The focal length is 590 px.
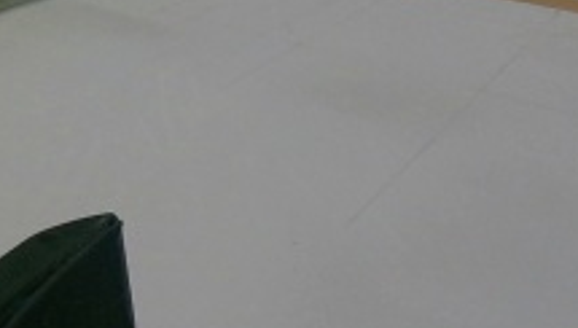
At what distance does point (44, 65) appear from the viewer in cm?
36.1

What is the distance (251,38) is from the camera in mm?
383

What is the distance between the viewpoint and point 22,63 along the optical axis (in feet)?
1.197

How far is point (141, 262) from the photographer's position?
0.215 metres

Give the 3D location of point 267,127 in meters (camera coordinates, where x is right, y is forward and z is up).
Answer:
(-0.009, 0.289, 0.017)

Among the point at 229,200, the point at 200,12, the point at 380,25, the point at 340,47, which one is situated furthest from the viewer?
the point at 200,12

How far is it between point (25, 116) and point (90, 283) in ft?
0.837

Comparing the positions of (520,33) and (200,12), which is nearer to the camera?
(520,33)

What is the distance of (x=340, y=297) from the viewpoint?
19.3 cm

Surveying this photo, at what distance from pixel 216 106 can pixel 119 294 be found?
229 millimetres

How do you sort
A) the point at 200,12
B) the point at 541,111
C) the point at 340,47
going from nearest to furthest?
the point at 541,111 < the point at 340,47 < the point at 200,12

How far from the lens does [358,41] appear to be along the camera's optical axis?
0.371 meters

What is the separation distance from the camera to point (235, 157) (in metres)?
0.270

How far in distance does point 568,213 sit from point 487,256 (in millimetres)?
45

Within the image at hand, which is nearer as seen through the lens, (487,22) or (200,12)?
(487,22)

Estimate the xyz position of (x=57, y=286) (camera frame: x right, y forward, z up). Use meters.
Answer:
(-0.028, 0.074, -0.015)

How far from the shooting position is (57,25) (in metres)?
0.415

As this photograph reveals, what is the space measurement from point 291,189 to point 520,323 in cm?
10.8

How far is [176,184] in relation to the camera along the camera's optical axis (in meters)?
0.255

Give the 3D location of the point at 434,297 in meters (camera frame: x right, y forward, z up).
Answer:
(0.049, 0.190, -0.045)

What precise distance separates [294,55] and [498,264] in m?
0.201

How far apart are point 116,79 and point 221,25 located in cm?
9.0

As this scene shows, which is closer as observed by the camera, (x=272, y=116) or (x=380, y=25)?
(x=272, y=116)
